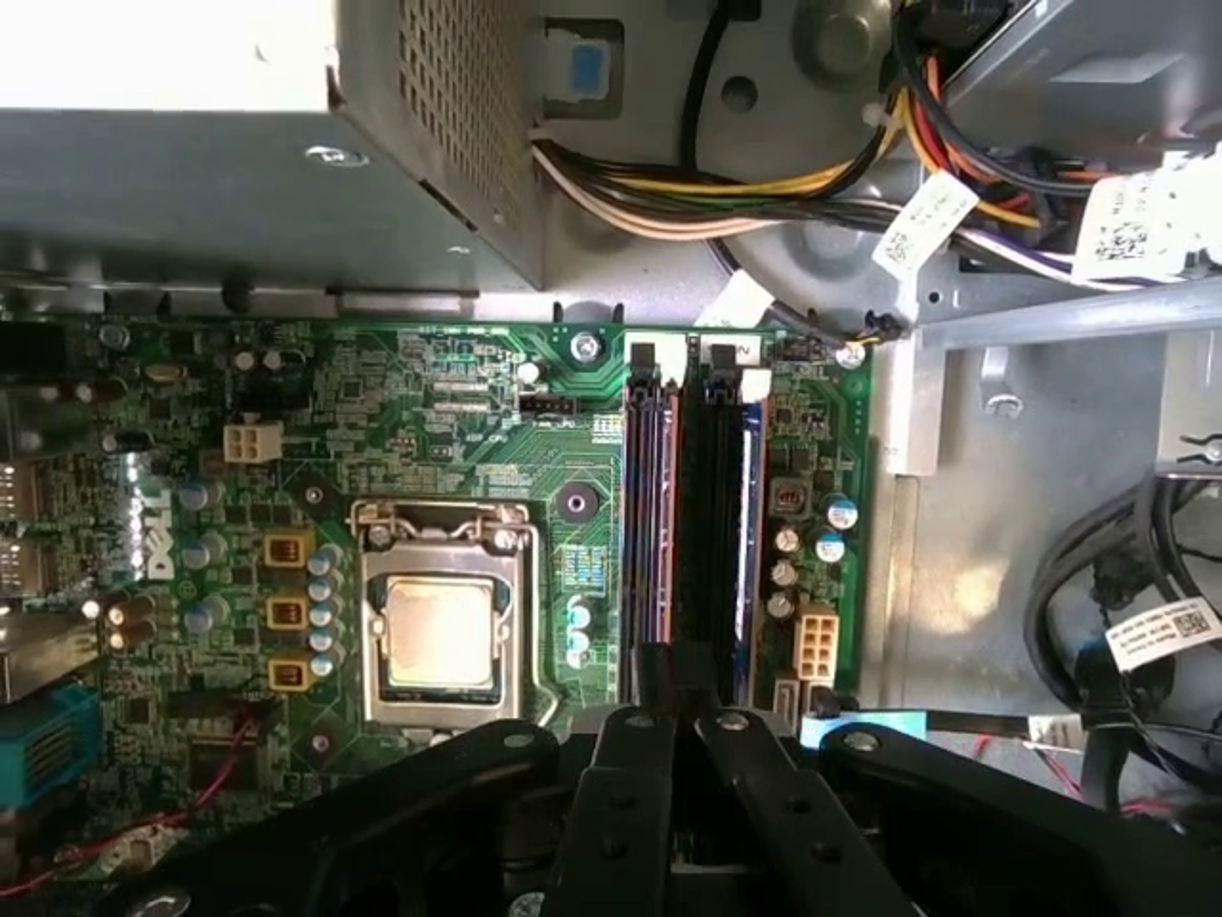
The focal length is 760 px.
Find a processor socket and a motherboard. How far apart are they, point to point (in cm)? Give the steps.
Processor socket: pixel (440, 619), depth ≈ 21.3 cm
Motherboard: pixel (308, 549), depth ≈ 21.2 cm
Offset across the image ≈ 4.2 cm
Depth offset = 21.3 - 21.2 = 0.1 cm
Straight-line distance = sqrt(offset across the image^2 + depth offset^2) = sqrt(4.2^2 + 0.1^2) = 4.2 cm
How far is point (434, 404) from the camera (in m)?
0.211
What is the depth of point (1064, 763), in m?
0.209
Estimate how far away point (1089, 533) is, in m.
0.219
